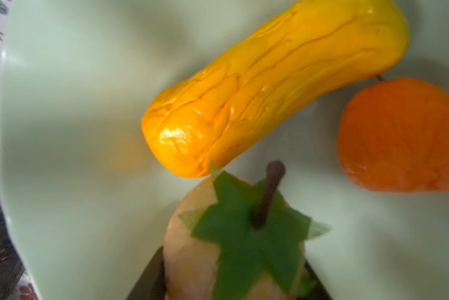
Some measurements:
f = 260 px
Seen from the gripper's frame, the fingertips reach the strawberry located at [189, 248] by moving 0.010 metres to the left, 0.025 metres up and 0.014 metres back.
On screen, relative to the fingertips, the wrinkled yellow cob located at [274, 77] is higher.
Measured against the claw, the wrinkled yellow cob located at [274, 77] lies right.
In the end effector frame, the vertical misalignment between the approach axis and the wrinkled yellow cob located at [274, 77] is 0.055 metres up.
